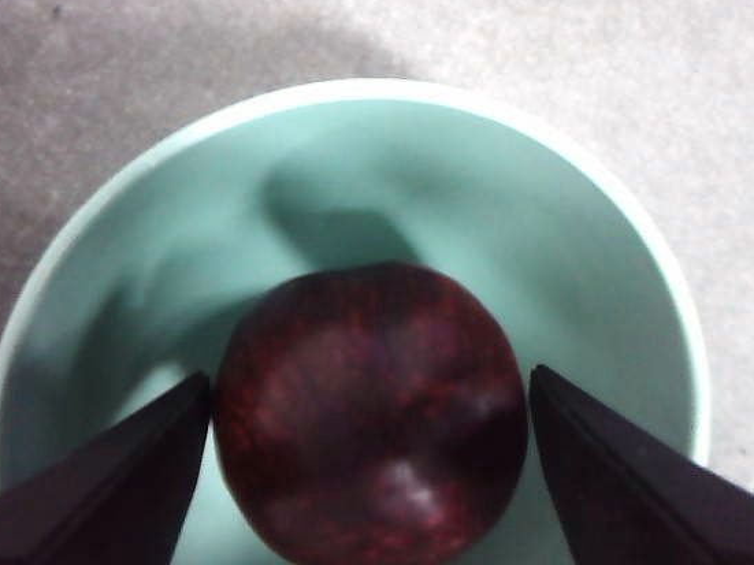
Answer down or up: on screen, which way is the red apple from the teal bowl at (297,181)? -> Down.
Is the teal bowl at (297,181) located left or right of the gripper in the camera view? -> Left.
